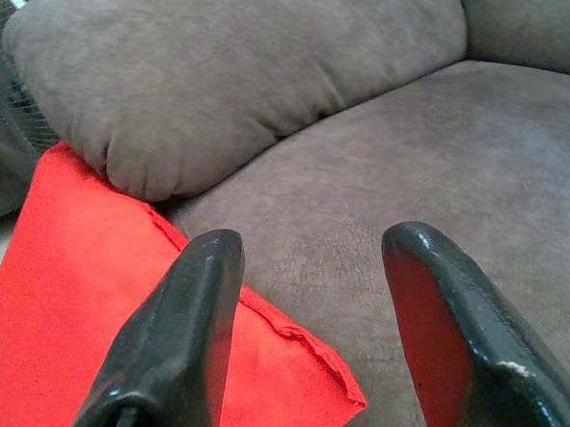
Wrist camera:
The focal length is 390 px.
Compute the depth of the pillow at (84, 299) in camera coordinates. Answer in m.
0.269 meters
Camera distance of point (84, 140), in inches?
12.7 inches
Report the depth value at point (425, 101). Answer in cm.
43.2 centimeters
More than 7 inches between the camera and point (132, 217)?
yes
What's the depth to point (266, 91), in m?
0.372 meters
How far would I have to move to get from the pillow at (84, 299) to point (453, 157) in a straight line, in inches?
12.5 inches
